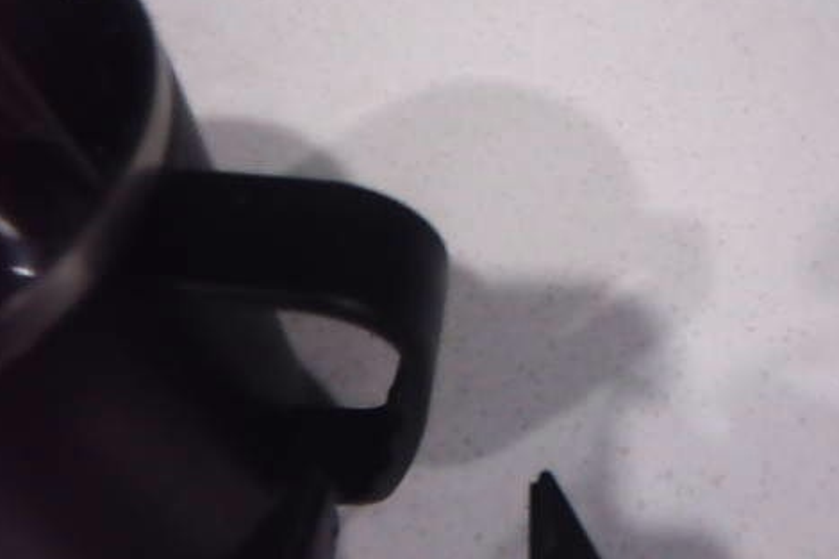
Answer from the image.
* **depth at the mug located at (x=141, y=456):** 106 mm
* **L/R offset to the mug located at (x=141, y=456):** left 39 mm
